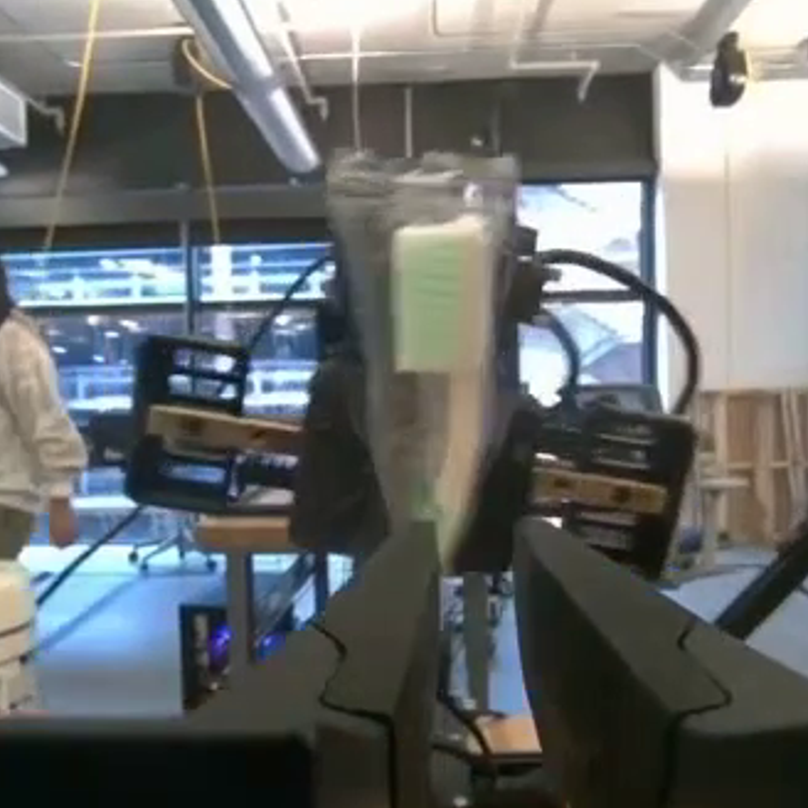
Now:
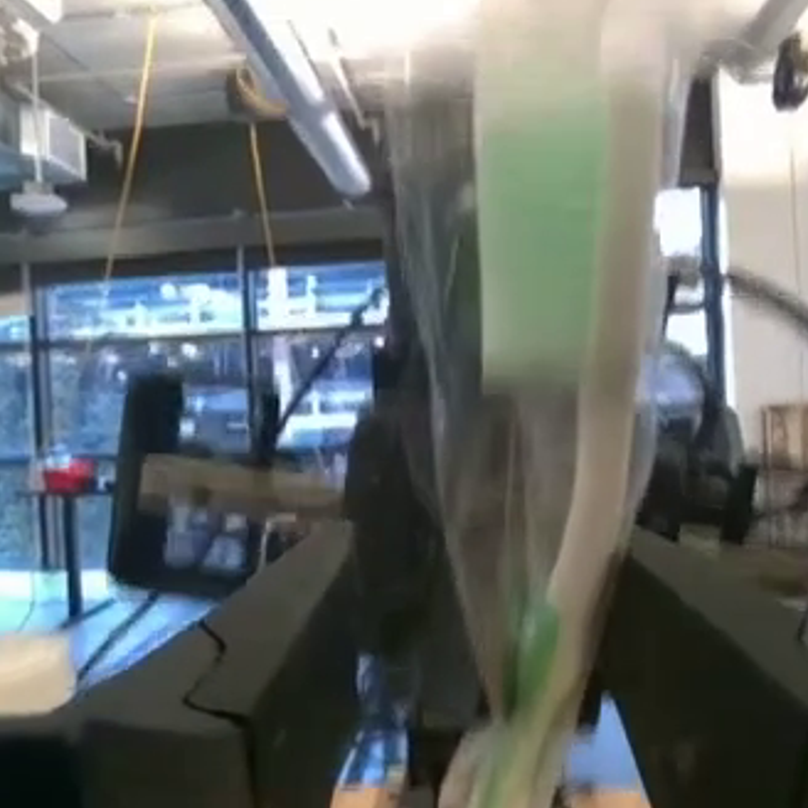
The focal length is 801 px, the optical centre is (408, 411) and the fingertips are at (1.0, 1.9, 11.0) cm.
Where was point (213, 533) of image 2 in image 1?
[199, 462]
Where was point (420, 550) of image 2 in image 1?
[358, 473]
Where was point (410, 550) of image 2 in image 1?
[352, 474]
